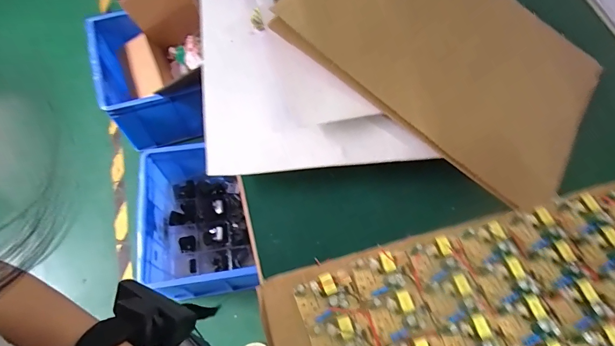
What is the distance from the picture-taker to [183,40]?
1.35 m

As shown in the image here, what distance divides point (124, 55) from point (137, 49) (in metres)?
0.07

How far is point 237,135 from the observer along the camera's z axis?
0.86 metres

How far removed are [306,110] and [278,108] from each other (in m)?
0.13

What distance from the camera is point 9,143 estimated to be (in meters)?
1.55

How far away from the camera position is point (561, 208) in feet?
1.20

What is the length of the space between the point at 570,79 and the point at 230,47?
0.59m

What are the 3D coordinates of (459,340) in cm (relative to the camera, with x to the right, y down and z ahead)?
(12.9, 14.3, 31.4)

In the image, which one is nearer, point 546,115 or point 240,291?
point 546,115

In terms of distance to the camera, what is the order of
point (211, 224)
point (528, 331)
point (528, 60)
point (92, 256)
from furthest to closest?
point (92, 256) > point (211, 224) > point (528, 60) > point (528, 331)

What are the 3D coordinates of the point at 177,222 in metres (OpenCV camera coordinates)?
(-0.399, 0.151, 1.129)

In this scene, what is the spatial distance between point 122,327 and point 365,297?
19.7cm

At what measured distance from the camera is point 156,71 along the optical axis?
144.5cm

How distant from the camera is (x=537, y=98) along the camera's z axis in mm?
662

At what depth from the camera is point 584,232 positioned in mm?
349

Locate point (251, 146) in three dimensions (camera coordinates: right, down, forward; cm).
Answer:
(-12.9, -6.2, 85.6)

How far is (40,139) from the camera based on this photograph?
5.012 feet

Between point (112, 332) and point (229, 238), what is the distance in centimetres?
87.4

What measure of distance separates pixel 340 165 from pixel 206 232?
0.73 metres

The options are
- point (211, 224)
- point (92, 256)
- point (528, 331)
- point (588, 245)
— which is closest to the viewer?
point (528, 331)

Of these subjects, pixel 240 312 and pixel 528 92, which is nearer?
pixel 528 92

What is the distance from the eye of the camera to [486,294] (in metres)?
0.33

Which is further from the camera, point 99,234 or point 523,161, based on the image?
point 99,234
